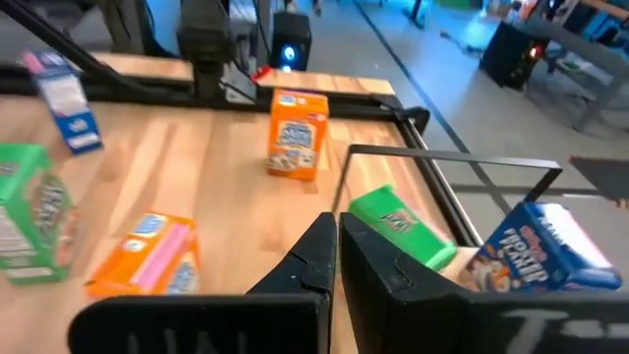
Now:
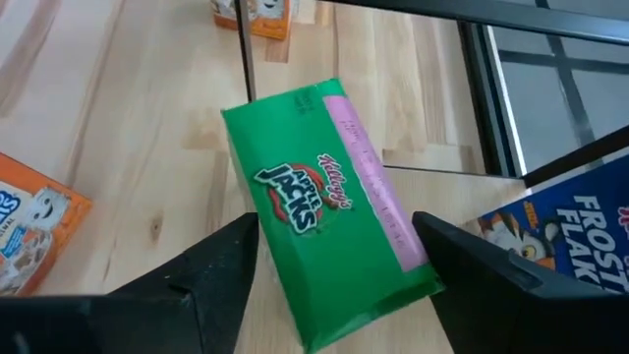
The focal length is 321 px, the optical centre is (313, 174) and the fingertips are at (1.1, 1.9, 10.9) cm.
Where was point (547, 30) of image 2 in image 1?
[470, 160]
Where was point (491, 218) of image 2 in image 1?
[472, 263]
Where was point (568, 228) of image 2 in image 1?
[507, 247]
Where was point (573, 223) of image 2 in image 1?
[508, 244]
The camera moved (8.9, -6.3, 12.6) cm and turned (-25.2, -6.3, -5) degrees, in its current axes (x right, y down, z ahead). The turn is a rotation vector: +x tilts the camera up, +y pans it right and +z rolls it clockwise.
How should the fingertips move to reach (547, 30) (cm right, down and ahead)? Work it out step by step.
In image 1: (470, 160)
Lens distortion: small, but the parallax is too slight for a reliable depth
Depth by eye ≈ 11.0 cm
Right of the camera ≈ 8.2 cm
Down from the camera ≈ -5.0 cm
From the fingertips = (right, down, depth) - fingertips = (8.2, -5.0, 11.0) - (1.1, 1.9, 10.9) = (7.1, -6.9, 0.1) cm
Between the fingers? no
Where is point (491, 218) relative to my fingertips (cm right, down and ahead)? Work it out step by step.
In image 1: (472, 263)
Lens distortion: small
With the camera's turn undone = (472, 263) rotated by (25.2, 6.3, 5) degrees = (510, 136)
Shift in y = 136 - 218 = -82 px
Pixels from centre = 136 - 174 = -38 px
Depth = (focal length * move down - pixels from centre * move ahead) / shift = (321 * (-6.3) - (-38) * 12.6) / (-82) = (-2022.3 - (-478.8)) / (-82) = -1543.5 / (-82) = 18.8 cm
Right of the camera = (x - centre x) * depth / focal length = (491 - 313) * 18.8 / 321 = 10.4 cm
Down from the camera = (y - centre y) * depth / focal length = (218 - 174) * 18.8 / 321 = 2.6 cm
From the fingertips = (right, down, depth) - fingertips = (10.4, 2.6, 18.8) - (1.1, 1.9, 10.9) = (9.3, 0.7, 7.9) cm
Between the fingers? no
